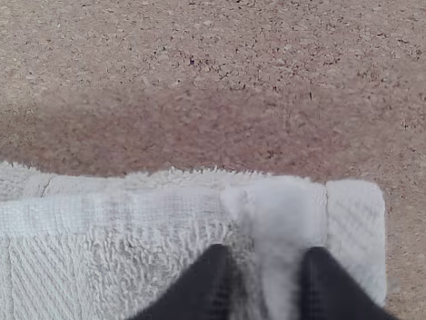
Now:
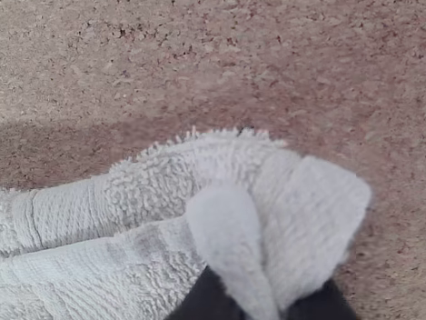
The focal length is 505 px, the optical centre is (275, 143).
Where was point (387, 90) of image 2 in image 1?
[380, 145]
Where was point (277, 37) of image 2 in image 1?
[309, 93]
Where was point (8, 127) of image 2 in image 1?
[67, 111]
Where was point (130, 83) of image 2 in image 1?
[190, 100]
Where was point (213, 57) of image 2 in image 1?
[260, 97]
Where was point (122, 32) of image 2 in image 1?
[191, 61]
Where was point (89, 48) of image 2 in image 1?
[160, 67]
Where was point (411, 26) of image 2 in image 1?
[402, 105]
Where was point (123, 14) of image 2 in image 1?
[195, 48]
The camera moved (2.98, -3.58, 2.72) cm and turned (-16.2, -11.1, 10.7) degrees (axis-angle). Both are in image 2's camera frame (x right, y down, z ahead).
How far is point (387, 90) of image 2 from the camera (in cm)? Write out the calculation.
In image 1: (380, 145)
Lens distortion: small
Without the rotation = (380, 145) rotated by (16.2, 11.1, -10.7) degrees = (480, -38)
Parallax in y = -38 - 90 = -128 px
Pixels from centre = -38 - 143 = -181 px
Depth = (focal length * move down - pixels from centre * move ahead) / parallax = (505 * (-3.58) - (-181) * 2.72) / (-128) = (-1807.9 - (-492.32)) / (-128) = -1315.58 / (-128) = 10.3 cm
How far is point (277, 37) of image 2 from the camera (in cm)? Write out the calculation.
In image 1: (309, 93)
Lens distortion: small
Without the rotation = (309, 93) rotated by (16.2, 11.1, -10.7) degrees = (391, -79)
Parallax in y = -79 - 37 = -116 px
Pixels from centre = -79 - 143 = -222 px
Depth = (focal length * move down - pixels from centre * move ahead) / parallax = (505 * (-3.58) - (-222) * 2.72) / (-116) = (-1807.9 - (-603.84)) / (-116) = -1204.06 / (-116) = 10.4 cm
